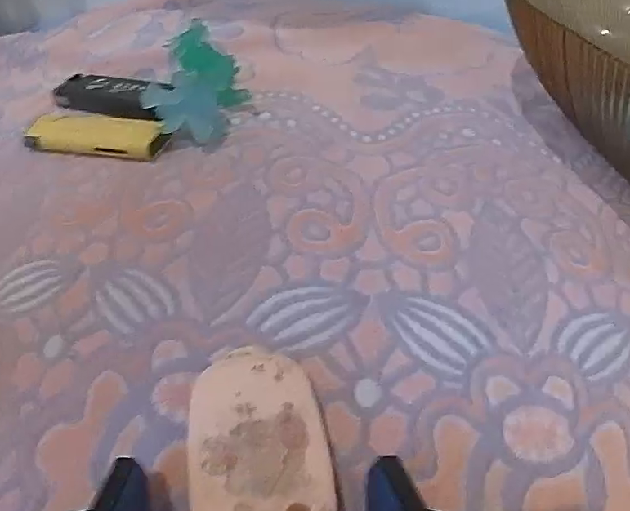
how far between the spot at column 310, row 266 and the spot at column 105, row 468
(Unit: cm) Leave out the unit.
Answer: 9.1
Which of the worn pink oblong case seen at column 262, row 464 and the spot at column 180, row 299 is at the front, depth-wise?
Answer: worn pink oblong case seen at column 262, row 464
Is the distance from the camera to the spot at column 319, row 139 greater than the distance to the spot at column 310, row 266?
Answer: yes
Could you figure out which of the spot at column 343, row 212 and the spot at column 105, row 468 is farther away?
Answer: spot at column 343, row 212
How far does the camera sit from the spot at column 254, row 348 in cm? Leave out the unit.
Answer: 14.3
